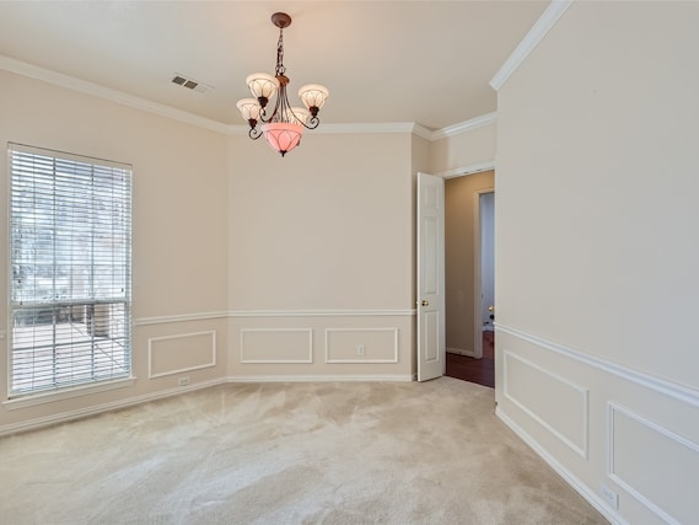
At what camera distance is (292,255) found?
4.46 metres

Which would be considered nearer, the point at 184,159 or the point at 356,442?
the point at 356,442

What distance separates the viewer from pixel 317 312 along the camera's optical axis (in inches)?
176

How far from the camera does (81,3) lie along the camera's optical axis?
7.71 ft

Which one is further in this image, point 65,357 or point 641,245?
point 65,357

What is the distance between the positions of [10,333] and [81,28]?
2.43m

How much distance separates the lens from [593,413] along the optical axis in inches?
87.5

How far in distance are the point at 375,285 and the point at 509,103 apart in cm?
233

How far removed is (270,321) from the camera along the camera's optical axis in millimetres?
4444

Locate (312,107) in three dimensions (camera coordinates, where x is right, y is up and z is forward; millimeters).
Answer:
(-245, 1010, 2441)

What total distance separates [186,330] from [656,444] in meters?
3.93

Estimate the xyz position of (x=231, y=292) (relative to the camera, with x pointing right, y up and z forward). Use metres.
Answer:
(-1.41, -0.35, 4.42)

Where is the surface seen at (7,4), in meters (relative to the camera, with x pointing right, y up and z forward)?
(-2.22, 1.67, 2.34)

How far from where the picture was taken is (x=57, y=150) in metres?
3.16

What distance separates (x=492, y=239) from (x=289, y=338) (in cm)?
496

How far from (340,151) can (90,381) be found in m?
3.53

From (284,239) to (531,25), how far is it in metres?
3.04

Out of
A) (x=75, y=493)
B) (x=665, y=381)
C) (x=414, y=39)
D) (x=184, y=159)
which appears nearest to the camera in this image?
(x=665, y=381)

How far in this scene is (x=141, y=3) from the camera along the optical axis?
7.77ft

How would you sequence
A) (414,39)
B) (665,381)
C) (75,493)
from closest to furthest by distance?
1. (665,381)
2. (75,493)
3. (414,39)

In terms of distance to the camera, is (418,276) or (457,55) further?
(418,276)

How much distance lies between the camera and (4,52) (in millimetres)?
2823

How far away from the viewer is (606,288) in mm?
2102
